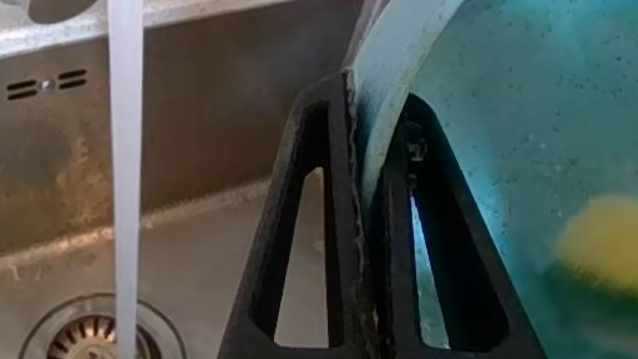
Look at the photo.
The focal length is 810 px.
<question>Guess how far the surface at (253, 207) is from the lens.
1) 18 cm 2) 66 cm 3) 35 cm 4) 9 cm</question>
<answer>2) 66 cm</answer>
<question>Checking: how far is the surface at (125, 71) from my camera right now?
1) 27 cm 2) 13 cm 3) 6 cm 4) 58 cm</question>
<answer>1) 27 cm</answer>
<question>Depth reading at the surface at (197, 334)?
1) 59 cm 2) 37 cm</question>
<answer>1) 59 cm</answer>
<question>So how far away from us is the surface at (90, 190) in this picture?
1) 125 cm 2) 26 cm 3) 57 cm</question>
<answer>3) 57 cm</answer>
